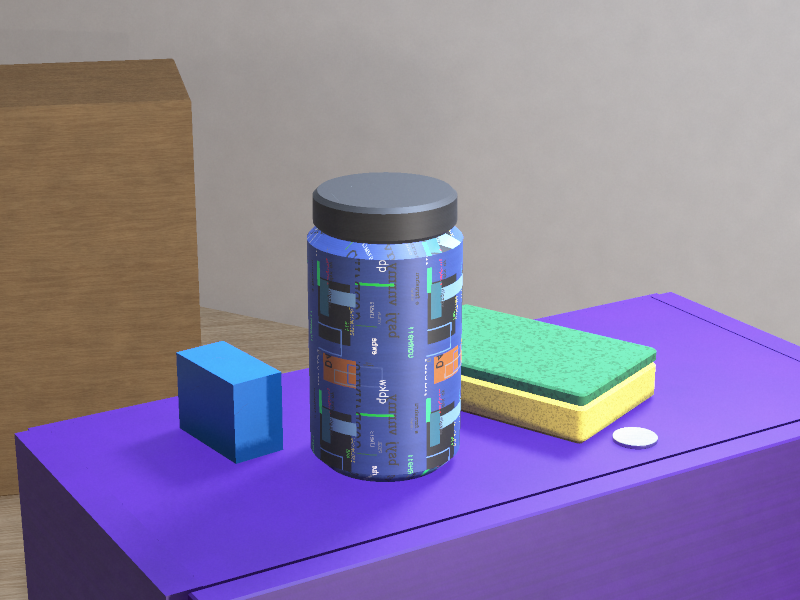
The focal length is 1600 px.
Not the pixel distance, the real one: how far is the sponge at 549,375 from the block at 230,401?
about 144 mm

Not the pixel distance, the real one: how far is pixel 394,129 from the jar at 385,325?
about 3428 mm

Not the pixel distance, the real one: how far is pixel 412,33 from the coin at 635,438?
about 3308 mm

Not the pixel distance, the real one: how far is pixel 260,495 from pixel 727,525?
about 208 mm

